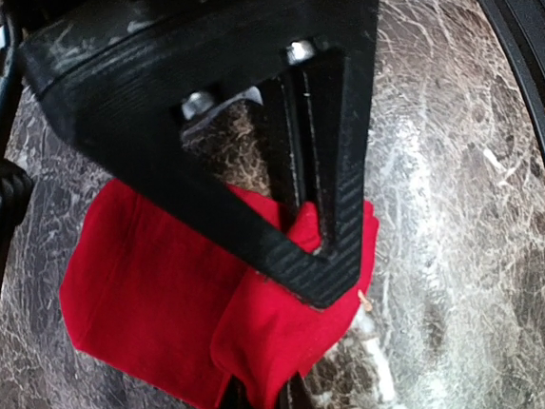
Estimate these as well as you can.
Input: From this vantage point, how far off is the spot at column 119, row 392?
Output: 0.11 meters
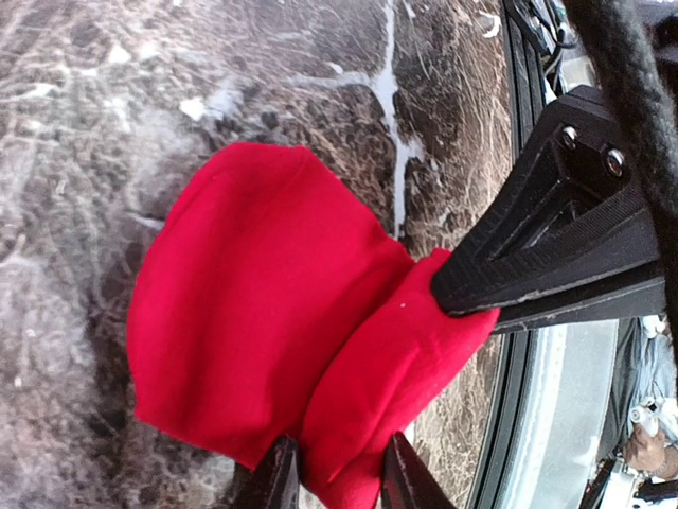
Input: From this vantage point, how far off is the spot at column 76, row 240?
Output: 0.07 meters
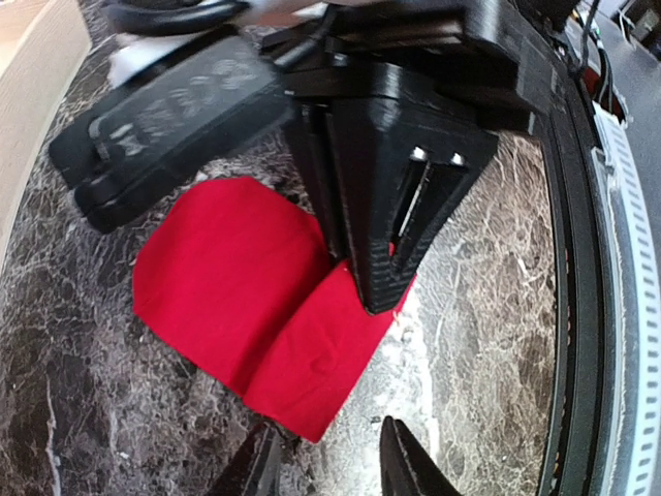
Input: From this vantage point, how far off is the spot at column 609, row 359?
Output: 0.16 meters
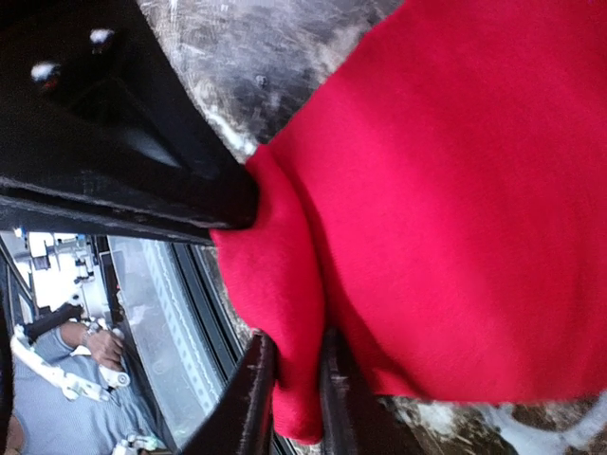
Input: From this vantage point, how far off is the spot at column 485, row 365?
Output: 0.05 meters
